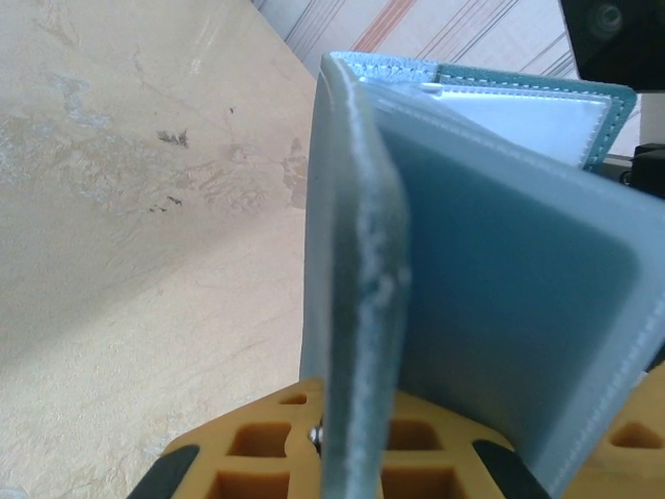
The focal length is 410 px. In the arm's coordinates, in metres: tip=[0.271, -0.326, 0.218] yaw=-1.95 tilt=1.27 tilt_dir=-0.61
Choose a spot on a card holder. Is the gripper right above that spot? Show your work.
Card holder: at (485, 276)
Going straight down, the gripper lands at: (331, 394)
Error right in the picture ≈ -0.003 m
Error up in the picture ≈ 0.004 m
Picture right, in the arm's axes = (cos(yaw), sin(yaw)) = (cos(-1.95), sin(-1.95)) = (-0.370, -0.929)
Picture up, in the arm's axes = (-sin(yaw), cos(yaw)) = (0.929, -0.370)
Move = error right × picture right + error up × picture up = -0.003 × (-0.370, -0.929) + 0.004 × (0.929, -0.370) = (0.005, 0.001) m
Goal = tip + move = (0.271, -0.326) + (0.005, 0.001) = (0.276, -0.325) m
Distance to move = √(0.005² + 0.001²) = 0.005 m
Lined up (within 0.02 m)? 0.005 < 0.02, so yes
